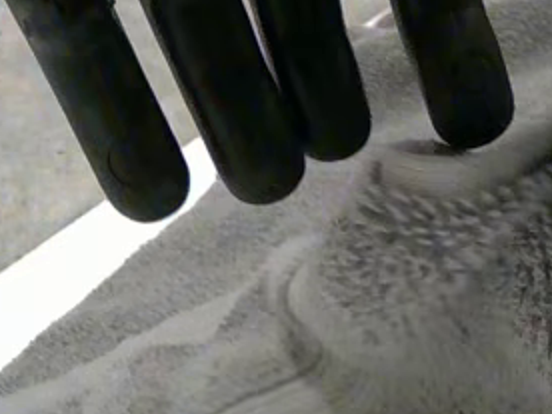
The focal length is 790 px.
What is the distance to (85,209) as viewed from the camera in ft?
2.126

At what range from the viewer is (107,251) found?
1.784 feet

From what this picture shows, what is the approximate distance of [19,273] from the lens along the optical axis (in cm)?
60.5

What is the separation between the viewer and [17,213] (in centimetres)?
63.0

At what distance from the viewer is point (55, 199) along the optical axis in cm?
63.9

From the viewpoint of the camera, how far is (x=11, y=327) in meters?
0.511
